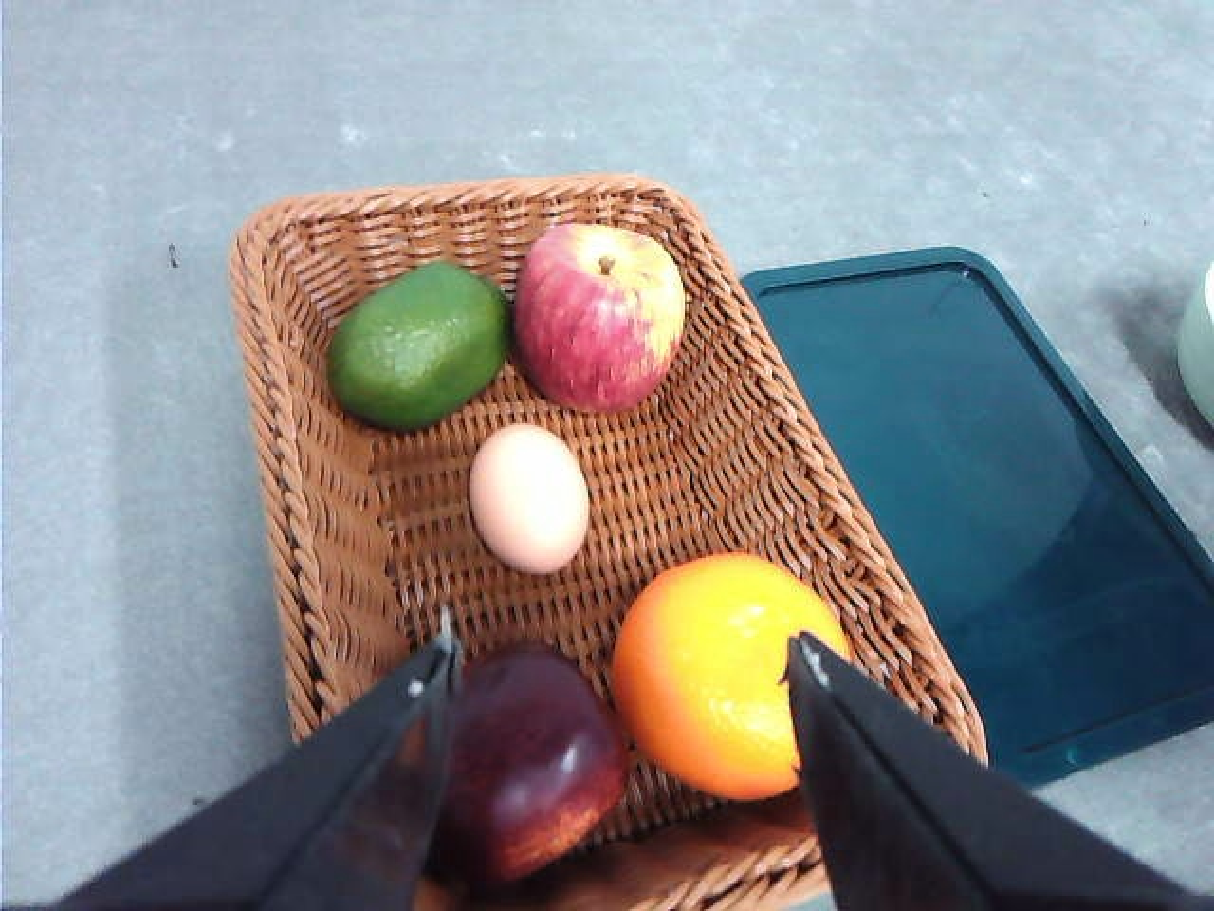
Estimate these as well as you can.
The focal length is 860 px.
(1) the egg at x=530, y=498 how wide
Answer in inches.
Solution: Looks like 1.7 in.
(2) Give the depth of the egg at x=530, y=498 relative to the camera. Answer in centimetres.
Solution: It's roughly 30.8 cm from the lens.
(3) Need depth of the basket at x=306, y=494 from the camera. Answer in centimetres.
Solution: 28.0 cm, roughly.
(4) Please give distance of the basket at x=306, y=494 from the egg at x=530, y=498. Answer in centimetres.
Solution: roughly 7.5 cm
